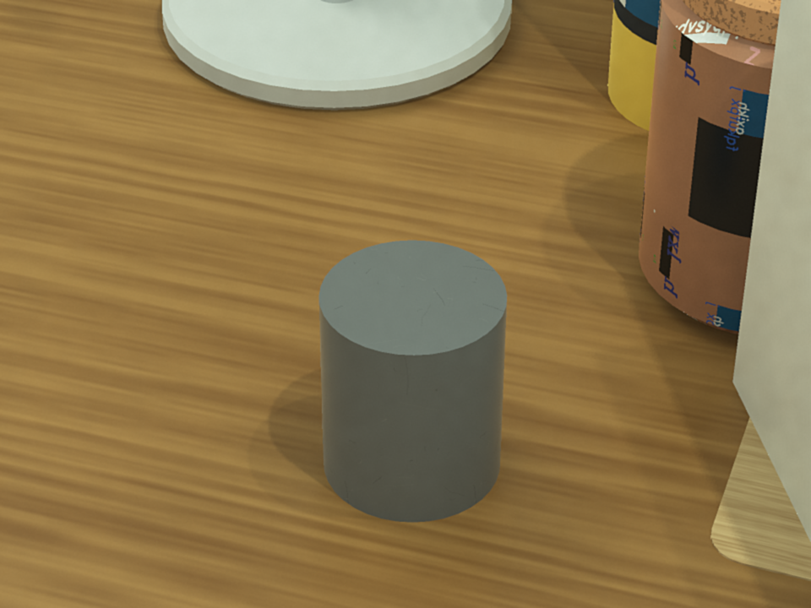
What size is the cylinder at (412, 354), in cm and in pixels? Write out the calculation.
Physical size ~ 9.0 cm
Endpoints: (412, 240), (412, 522)
Apparent size = 522 - 240 = 282 px
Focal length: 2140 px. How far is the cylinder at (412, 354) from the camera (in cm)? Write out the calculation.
Distance = focal length * physical size / apparent size = 2140 * 9.0 / 282 = 68.3 cm
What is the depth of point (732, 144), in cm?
70.3
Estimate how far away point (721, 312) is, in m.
0.744
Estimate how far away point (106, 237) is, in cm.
80.0
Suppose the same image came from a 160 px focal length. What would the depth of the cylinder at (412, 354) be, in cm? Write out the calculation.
Distance = focal length * physical size / apparent size = 160 * 9.0 / 282 = 5.1 cm
